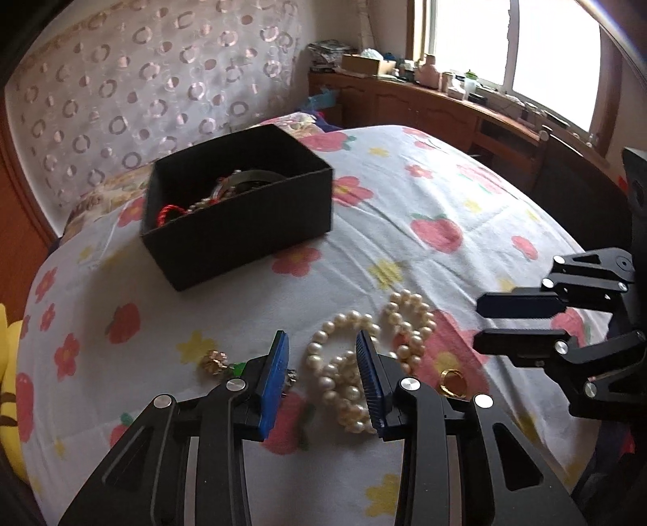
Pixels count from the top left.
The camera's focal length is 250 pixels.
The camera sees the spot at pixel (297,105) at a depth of 176 centimetres.
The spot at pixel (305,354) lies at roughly 13 centimetres from the camera.
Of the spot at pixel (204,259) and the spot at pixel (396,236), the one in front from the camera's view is the spot at pixel (204,259).
